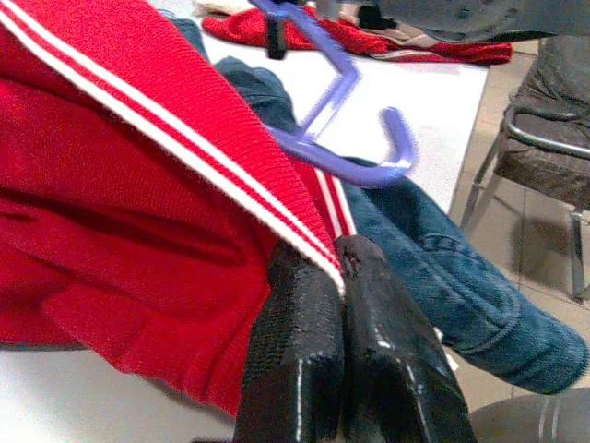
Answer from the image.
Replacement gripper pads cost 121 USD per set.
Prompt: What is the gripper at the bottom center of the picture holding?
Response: It's holding the striped edge of a piece of red knit fabric.

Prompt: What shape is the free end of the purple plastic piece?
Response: Curved, like a hook

Prompt: Guess how far the jeans located at (466, 300) is from the lens. No need to be exact.
Response: About 6 in.

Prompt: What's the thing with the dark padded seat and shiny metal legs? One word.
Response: Chair

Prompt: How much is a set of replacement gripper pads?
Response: 121 USD

